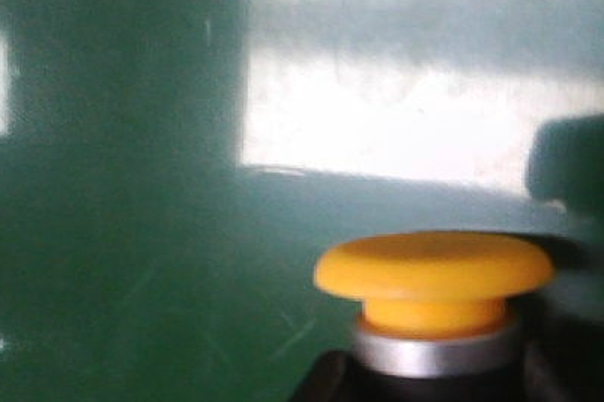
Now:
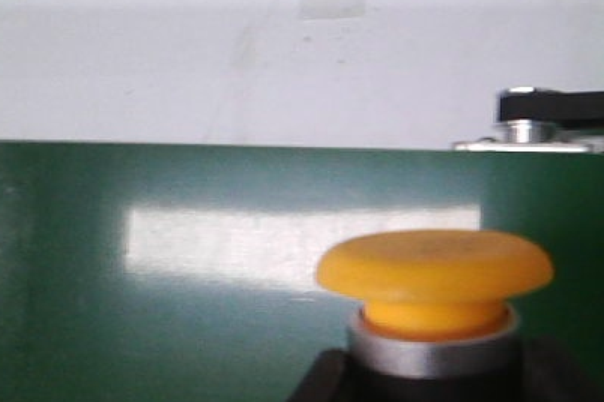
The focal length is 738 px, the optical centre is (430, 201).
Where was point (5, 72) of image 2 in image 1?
out of view
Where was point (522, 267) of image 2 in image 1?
moved
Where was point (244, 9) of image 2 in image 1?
out of view
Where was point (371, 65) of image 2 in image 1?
out of view
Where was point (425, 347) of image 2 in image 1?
moved
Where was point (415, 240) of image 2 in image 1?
moved
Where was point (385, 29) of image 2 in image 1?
out of view
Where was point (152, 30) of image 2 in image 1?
out of view
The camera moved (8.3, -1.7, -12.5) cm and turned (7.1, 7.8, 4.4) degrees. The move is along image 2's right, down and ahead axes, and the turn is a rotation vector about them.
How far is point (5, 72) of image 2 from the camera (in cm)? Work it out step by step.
Same point in image 1: out of view, so can't triangulate
Estimated depth ≈ 35.9 cm
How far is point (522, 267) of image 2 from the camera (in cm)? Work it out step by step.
Same point in image 1: it moved, so can't triangulate
Estimated depth ≈ 10.5 cm
